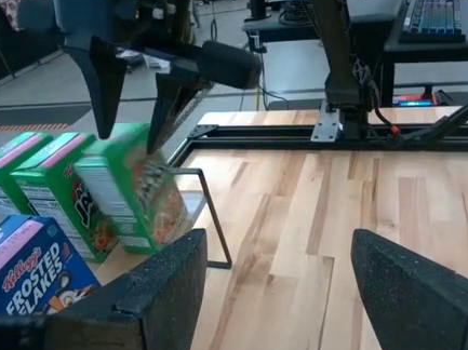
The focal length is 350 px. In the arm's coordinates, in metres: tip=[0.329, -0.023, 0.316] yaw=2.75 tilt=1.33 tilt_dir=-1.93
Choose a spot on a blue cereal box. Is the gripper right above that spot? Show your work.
Blue cereal box: pixel (23, 274)
Spot straight below the gripper: below the picture
Gap right in the picture ≈ -0.168 m
Gap up in the picture ≈ 0.072 m
Picture right, in the arm's axes = (cos(yaw), sin(yaw)) = (cos(2.75), sin(2.75)) = (-0.924, 0.382)
Picture up, in the arm's axes = (-sin(yaw), cos(yaw)) = (-0.382, -0.924)
Move = gap right * picture right + gap up * picture up = -0.168 * (-0.924, 0.382) + 0.072 * (-0.382, -0.924) = (0.128, -0.131) m
New position = tip + move = (0.329, -0.023) + (0.128, -0.131) = (0.457, -0.154) m
Distance to move = sqrt(0.128^2 + (-0.131)^2) = 0.183 m
Lined up (within 0.02 m)? 0.183 >= 0.02, so no
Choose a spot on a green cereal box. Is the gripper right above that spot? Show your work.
Green cereal box: pixel (44, 175)
Spot straight below the gripper: below the picture
Gap right in the picture ≈ -0.200 m
Gap up in the picture ≈ 0.175 m
Picture right, in the arm's axes = (cos(yaw), sin(yaw)) = (cos(2.75), sin(2.75)) = (-0.924, 0.382)
Picture up, in the arm's axes = (-sin(yaw), cos(yaw)) = (-0.382, -0.924)
Move = gap right * picture right + gap up * picture up = -0.200 * (-0.924, 0.382) + 0.175 * (-0.382, -0.924) = (0.118, -0.238) m
New position = tip + move = (0.329, -0.023) + (0.118, -0.238) = (0.447, -0.261) m
Distance to move = sqrt(0.118^2 + (-0.238)^2) = 0.266 m
Lined up (within 0.02 m)? 0.266 >= 0.02, so no
